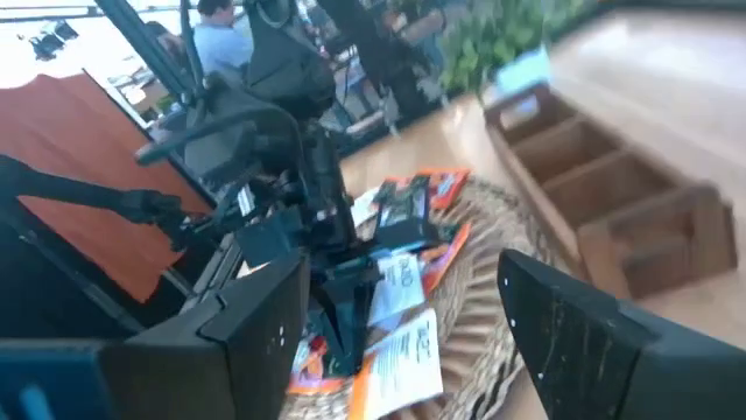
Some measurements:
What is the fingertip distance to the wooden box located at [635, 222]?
Distance from the claw tips to the wooden box located at [635, 222] is estimated at 6.2 inches.

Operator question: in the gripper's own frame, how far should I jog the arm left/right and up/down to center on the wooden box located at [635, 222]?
Aligning the claw with the wooden box located at [635, 222] in the gripper's own frame takes 5.1 inches to the right and 0.8 inches down.

